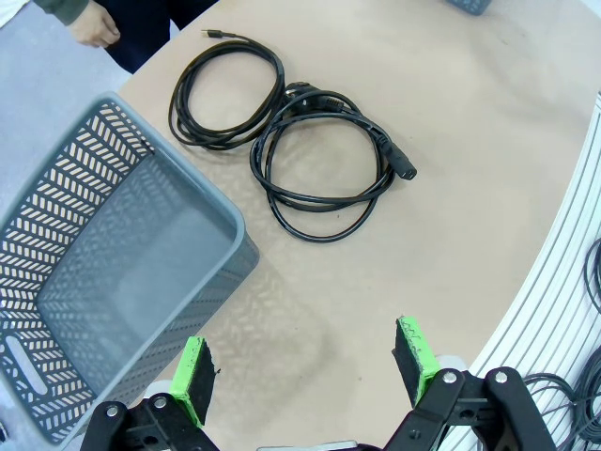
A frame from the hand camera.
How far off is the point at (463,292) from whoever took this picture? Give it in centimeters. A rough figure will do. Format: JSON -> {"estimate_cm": 34}
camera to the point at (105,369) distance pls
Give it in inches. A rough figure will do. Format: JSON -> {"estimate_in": 13}
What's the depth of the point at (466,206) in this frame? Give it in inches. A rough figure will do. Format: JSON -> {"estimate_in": 14}
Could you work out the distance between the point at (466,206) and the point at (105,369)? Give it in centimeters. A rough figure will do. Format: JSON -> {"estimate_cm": 47}
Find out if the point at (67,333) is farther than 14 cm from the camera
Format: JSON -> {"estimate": true}
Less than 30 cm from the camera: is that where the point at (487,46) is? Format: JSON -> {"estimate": false}
